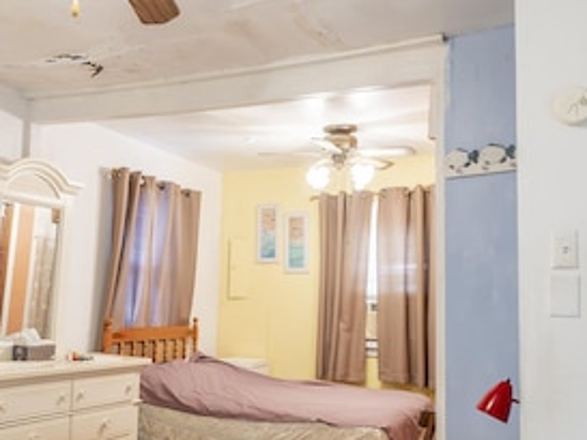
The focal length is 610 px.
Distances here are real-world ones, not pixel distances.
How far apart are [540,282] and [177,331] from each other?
342 centimetres

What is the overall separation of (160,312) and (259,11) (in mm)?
2805

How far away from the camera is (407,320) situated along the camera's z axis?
503 centimetres

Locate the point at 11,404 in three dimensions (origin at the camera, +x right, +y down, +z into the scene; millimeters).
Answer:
(-1366, 894, 2682)

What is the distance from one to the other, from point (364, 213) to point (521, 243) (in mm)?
3325

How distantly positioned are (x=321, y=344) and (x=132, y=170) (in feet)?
7.18

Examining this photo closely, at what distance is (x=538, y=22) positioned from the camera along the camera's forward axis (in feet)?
7.07

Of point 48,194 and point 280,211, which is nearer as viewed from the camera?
point 48,194

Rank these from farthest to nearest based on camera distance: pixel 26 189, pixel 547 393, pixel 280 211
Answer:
pixel 280 211, pixel 26 189, pixel 547 393

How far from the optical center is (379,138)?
182 inches

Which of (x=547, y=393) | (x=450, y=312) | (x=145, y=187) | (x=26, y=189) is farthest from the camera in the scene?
(x=145, y=187)

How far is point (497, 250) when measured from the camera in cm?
262

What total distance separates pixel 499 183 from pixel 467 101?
38 centimetres

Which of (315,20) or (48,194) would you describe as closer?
(315,20)

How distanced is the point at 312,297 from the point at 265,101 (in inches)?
108

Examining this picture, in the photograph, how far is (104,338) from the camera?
13.4 ft

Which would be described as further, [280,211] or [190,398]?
[280,211]

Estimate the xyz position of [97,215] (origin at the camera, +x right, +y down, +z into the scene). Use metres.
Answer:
(-1.42, -0.03, 4.25)

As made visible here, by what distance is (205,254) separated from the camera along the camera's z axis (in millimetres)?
5676

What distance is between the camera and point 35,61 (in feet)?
9.96

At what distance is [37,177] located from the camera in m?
3.44

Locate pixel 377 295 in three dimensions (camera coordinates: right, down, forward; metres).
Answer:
(0.66, 0.65, 5.24)

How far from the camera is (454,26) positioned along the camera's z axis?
2786mm
